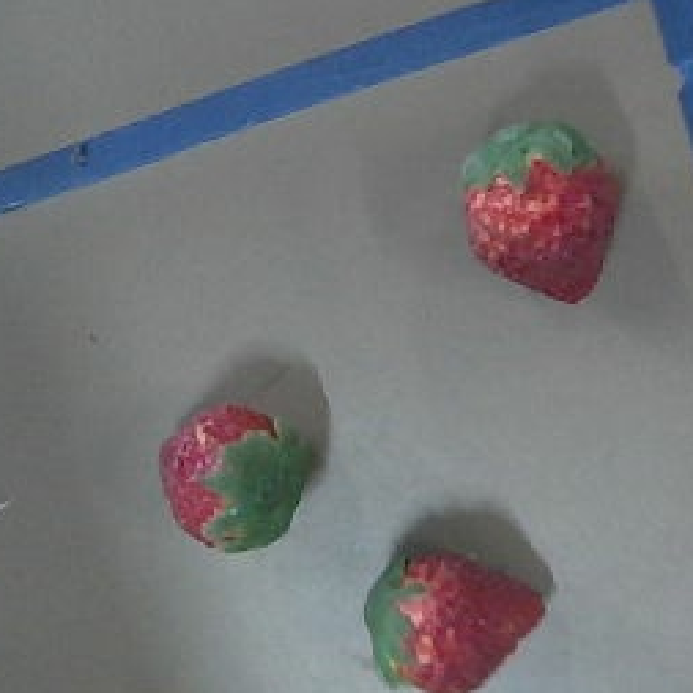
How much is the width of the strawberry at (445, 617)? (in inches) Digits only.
1.3

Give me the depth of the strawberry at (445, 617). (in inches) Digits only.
10.7

